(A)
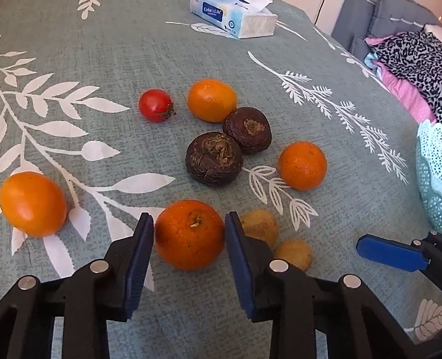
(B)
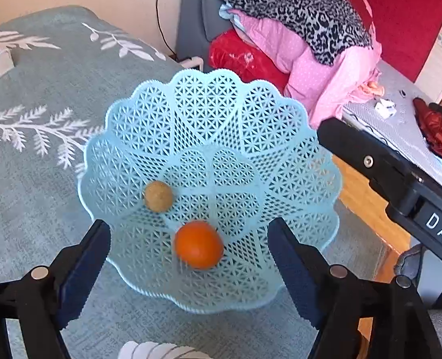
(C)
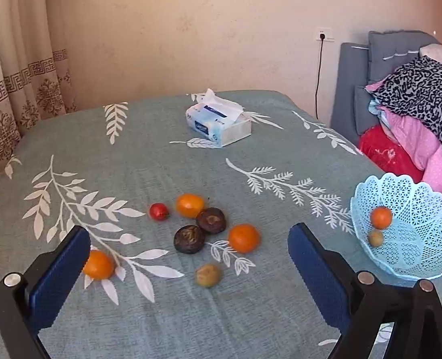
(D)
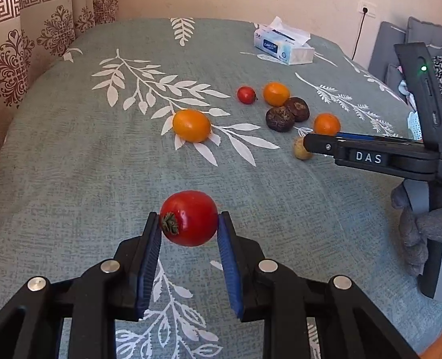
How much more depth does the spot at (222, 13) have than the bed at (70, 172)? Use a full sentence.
The depth of the spot at (222, 13) exceeds that of the bed at (70, 172) by 90.8 cm.
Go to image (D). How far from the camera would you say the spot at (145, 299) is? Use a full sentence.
The spot at (145, 299) is at a depth of 7.1 cm.
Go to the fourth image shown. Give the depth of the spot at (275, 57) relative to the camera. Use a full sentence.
From the lens, the spot at (275, 57) is about 51.6 cm away.
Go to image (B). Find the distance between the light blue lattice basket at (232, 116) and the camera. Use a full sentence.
The camera's distance to the light blue lattice basket at (232, 116) comes out to 26.8 cm.
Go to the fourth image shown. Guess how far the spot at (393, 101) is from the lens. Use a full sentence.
Judging by eye, the spot at (393, 101) is 46.7 cm from the camera.
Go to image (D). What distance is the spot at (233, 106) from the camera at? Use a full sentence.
Seen from the camera, the spot at (233, 106) lies at a depth of 35.1 cm.
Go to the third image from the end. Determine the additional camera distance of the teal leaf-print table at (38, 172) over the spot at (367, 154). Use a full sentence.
Relative to the spot at (367, 154), the teal leaf-print table at (38, 172) is further back by 9.6 cm.
